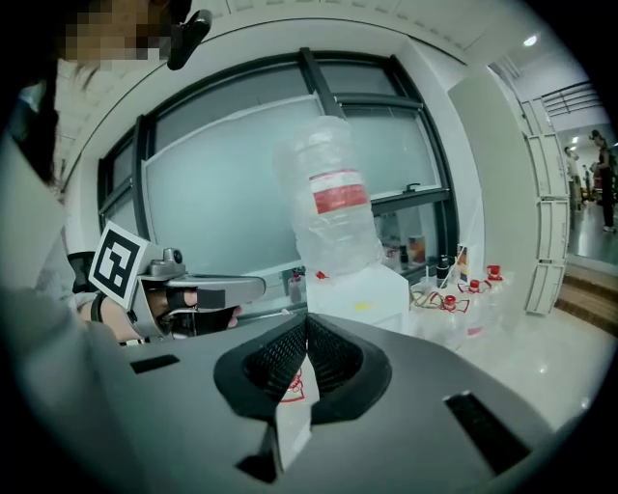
<question>Please estimate how far the red label located at (x=339, y=193) lies from the spot at (x=404, y=219). Measure in m.</question>
<answer>1.208 m.</answer>
<question>Do you think the red label located at (x=339, y=193) or the spot at (x=197, y=235) is closer to the camera?</question>
<answer>The red label located at (x=339, y=193).</answer>
<question>need distance the spot at (x=344, y=133) to the spot at (x=197, y=235)
Measure in m.</question>
<answer>1.121 m.</answer>
<question>The spot at (x=238, y=241) or the spot at (x=339, y=123), which one's closer?</question>
<answer>The spot at (x=339, y=123).</answer>
<question>Tell me the distance from the camera to the spot at (x=247, y=310). Measure in m.</question>
<answer>1.179 m.</answer>
<question>How much distance separates the camera from the spot at (x=404, y=219) in m?</question>
<answer>1.231 m.</answer>
<question>depth of the spot at (x=389, y=279)
Measure in m.</question>
<answer>0.396 m.</answer>
